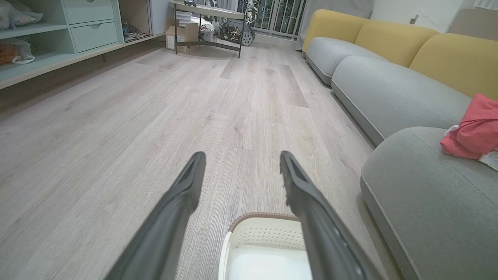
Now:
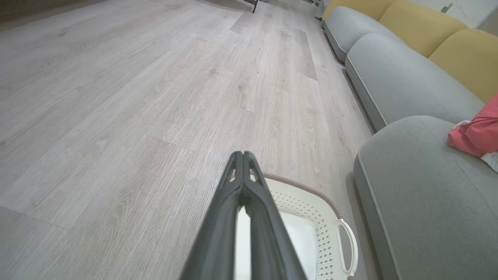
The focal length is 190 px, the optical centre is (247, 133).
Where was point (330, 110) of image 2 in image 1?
[327, 134]
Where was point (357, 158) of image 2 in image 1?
[361, 178]
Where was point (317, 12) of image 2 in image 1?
[296, 45]
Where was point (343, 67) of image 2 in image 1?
[331, 90]
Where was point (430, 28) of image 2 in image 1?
[403, 40]
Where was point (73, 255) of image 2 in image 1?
out of view
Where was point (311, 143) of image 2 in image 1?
[314, 171]
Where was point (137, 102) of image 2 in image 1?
[141, 160]
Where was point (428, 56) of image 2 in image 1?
[408, 66]
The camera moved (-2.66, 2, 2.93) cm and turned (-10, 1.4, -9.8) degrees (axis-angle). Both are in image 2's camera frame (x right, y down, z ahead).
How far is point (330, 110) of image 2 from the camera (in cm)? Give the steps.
Match in image 1: (327, 134)
Lens distortion: small
With the camera's turn undone = (327, 134) rotated by (10, -1.4, 9.8) degrees = (324, 114)
Disparity in x = 324 - 330 = -6 px, too small to triangulate
Depth ~ 111.8 cm
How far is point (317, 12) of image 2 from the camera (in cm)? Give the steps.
Match in image 1: (296, 45)
Lens distortion: small
With the camera's turn undone = (296, 45) rotated by (10, -1.4, 9.8) degrees = (314, 12)
Disparity in x = 314 - 317 = -3 px, too small to triangulate
Depth ~ 317.5 cm
